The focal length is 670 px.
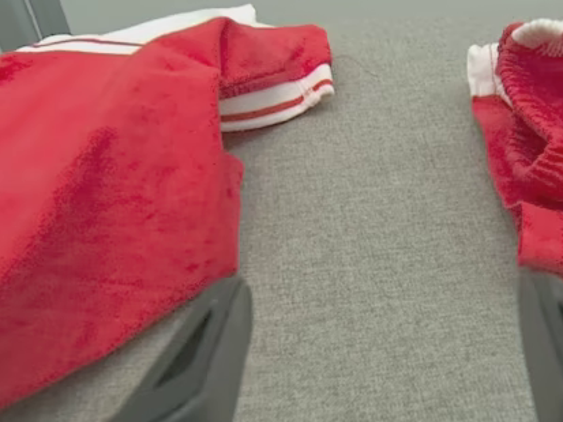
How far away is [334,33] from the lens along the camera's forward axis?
1.275ft

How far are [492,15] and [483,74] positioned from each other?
0.442 ft

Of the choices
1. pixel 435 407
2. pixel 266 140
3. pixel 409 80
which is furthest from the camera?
pixel 409 80

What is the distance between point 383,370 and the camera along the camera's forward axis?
0.625 feet

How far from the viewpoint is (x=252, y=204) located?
25.6cm

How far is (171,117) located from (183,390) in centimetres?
14.7

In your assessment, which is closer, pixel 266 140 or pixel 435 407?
pixel 435 407

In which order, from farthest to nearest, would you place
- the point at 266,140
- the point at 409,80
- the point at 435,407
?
the point at 409,80
the point at 266,140
the point at 435,407

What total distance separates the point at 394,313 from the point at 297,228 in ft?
0.173

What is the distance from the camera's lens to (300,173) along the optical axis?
0.880ft

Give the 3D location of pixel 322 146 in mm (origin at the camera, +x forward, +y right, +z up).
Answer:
(284, 18, 27)

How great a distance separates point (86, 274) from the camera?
196 mm

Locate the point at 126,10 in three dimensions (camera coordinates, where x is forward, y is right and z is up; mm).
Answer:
(725, -159, 207)

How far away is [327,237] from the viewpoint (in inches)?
9.31

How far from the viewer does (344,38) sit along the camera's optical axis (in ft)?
1.250

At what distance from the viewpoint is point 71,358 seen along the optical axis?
19.2 cm

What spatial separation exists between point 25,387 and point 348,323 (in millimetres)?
91

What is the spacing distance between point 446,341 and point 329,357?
36 mm

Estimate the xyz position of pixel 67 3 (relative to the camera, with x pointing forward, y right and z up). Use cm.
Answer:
(72.0, -21.6, 21.1)

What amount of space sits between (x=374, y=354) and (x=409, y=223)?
61mm

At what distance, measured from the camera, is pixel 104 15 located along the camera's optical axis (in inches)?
28.65
